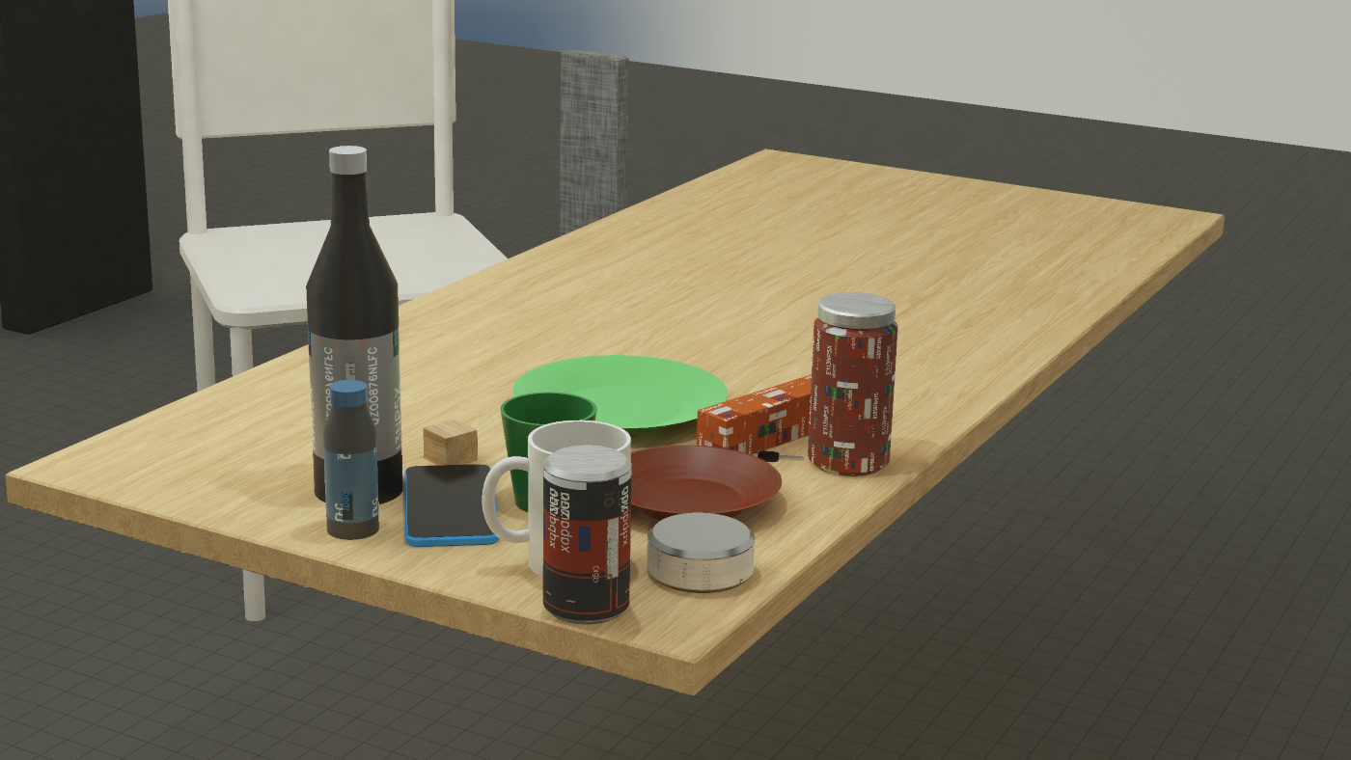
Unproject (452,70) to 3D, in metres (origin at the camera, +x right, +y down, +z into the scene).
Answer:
(-0.341, -0.472, 3.110)

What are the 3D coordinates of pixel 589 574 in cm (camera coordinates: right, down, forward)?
(-6.4, 14.4, 151.5)

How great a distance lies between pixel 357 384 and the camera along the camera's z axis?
1651 mm

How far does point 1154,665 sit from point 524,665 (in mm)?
861

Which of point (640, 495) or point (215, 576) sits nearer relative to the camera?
point (640, 495)

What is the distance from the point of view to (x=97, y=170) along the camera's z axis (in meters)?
4.095

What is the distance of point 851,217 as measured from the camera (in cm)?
266.8

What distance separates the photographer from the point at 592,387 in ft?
6.614

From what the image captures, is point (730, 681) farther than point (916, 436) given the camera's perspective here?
Yes

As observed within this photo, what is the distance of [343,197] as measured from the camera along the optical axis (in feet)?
5.464

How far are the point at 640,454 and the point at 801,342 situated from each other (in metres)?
0.420

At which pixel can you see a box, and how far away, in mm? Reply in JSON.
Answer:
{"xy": [758, 419], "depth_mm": 1859}

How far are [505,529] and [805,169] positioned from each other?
4.603ft

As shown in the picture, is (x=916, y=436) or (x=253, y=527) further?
(x=916, y=436)

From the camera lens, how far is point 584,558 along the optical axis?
1.511 meters

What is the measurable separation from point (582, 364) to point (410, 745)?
73.1 centimetres

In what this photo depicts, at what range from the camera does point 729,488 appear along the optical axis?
177.9 cm

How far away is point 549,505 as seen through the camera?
4.960 ft
